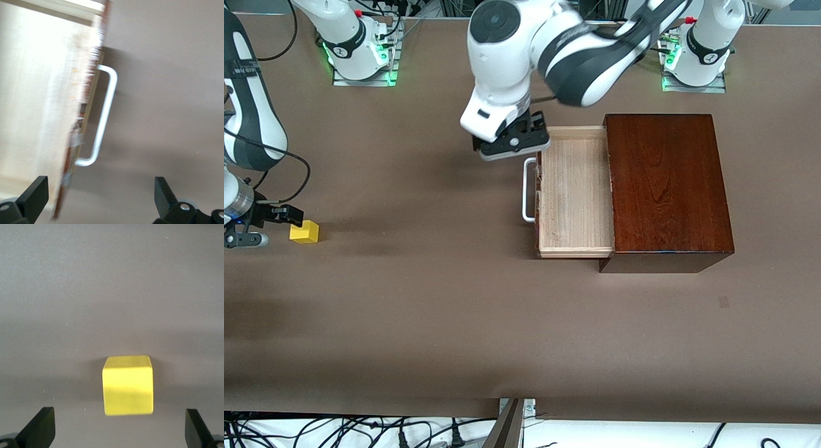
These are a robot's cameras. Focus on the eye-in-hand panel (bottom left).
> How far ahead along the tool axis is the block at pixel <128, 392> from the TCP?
That'd be 5.5 cm.
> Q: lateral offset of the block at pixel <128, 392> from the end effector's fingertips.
From here, 0.3 cm to the right.
